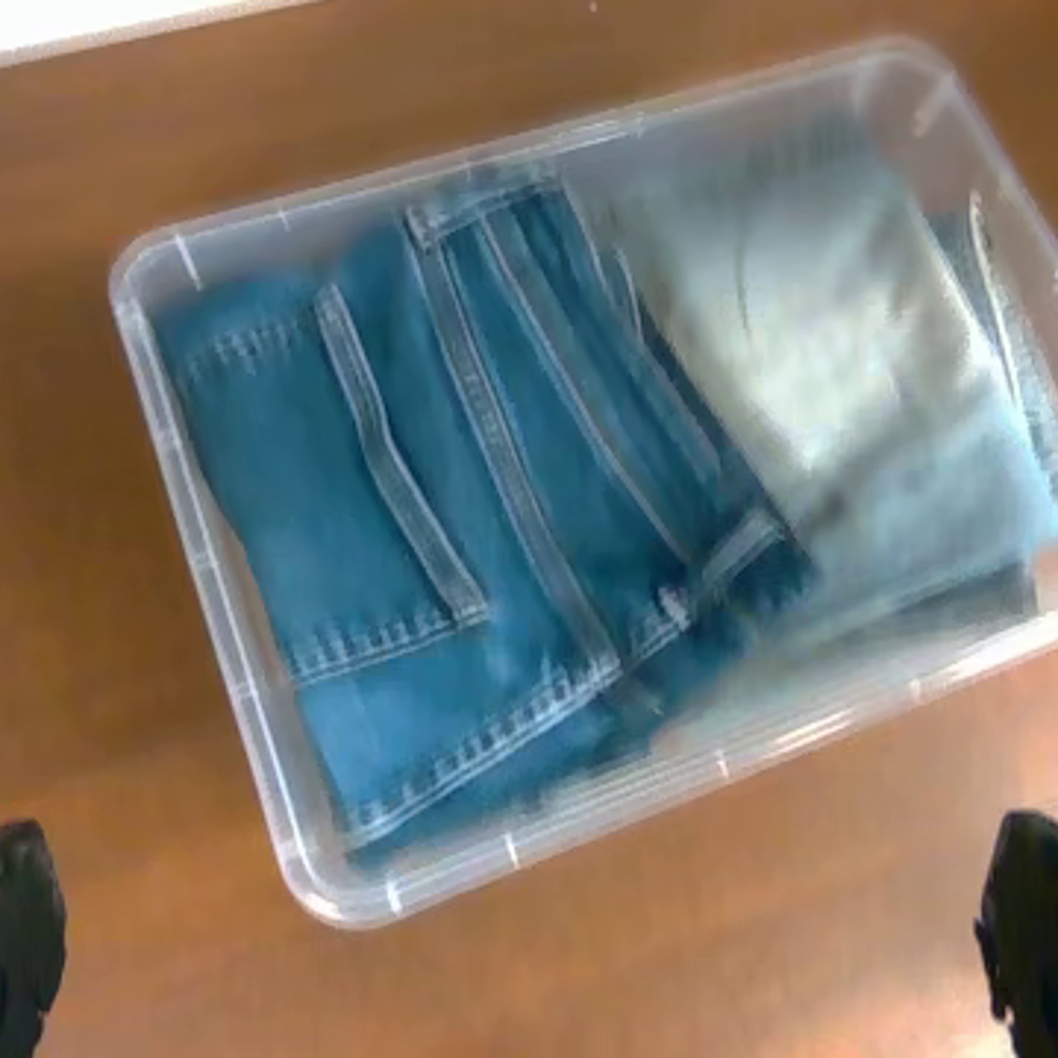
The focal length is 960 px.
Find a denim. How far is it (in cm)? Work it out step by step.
Pixel: (524, 553)
Edge pixels: (373, 231), (602, 760)
Size in pixels = sqrt((602 - 373)^2 + (760 - 231)^2) = 576 px
Actual size ≈ 22.6 cm
Depth = focal length * actual size / size in pixels = 960 * 22.6 / 576 = 37.7 cm
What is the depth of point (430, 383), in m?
0.377
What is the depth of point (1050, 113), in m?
0.616
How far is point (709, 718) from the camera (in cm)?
37.8
